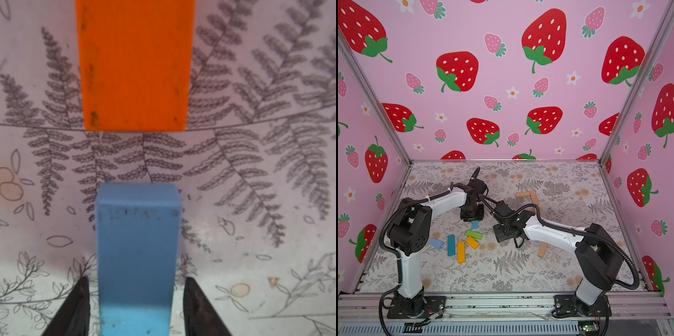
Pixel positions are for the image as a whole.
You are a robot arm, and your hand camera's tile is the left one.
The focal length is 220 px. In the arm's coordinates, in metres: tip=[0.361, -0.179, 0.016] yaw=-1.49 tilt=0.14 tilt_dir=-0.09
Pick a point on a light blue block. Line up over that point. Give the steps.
Light blue block: at (138, 245)
Spot straight below the gripper: (138, 285)
Gap right in the picture ≈ -0.001 m
Gap up in the picture ≈ 0.029 m
Picture right, in the arm's axes = (cos(yaw), sin(yaw)) = (cos(-1.49), sin(-1.49)) = (0.081, -0.997)
Picture up, in the arm's axes = (-sin(yaw), cos(yaw)) = (0.997, 0.081)
Move = gap right · picture right + gap up · picture up = -0.001 · (0.081, -0.997) + 0.029 · (0.997, 0.081) = (0.029, 0.003) m
New position = tip + move = (0.361, -0.179) + (0.029, 0.003) = (0.390, -0.176) m
Length of the move = √(0.029² + 0.003²) = 0.029 m
Lined up to begin with (within 0.02 m)? 0.029 ≥ 0.02, so no
